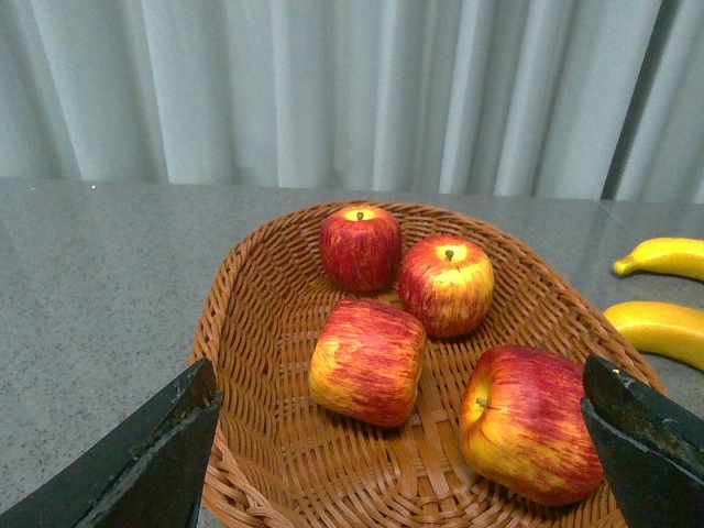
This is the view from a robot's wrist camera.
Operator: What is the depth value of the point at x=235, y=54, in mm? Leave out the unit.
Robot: 613
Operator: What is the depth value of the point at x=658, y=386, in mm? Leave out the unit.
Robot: 213
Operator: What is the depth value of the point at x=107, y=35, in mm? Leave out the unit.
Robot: 595
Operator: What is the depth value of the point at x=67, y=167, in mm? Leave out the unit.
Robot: 708
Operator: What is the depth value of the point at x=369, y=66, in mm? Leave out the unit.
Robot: 599
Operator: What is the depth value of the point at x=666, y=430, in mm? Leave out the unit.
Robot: 75
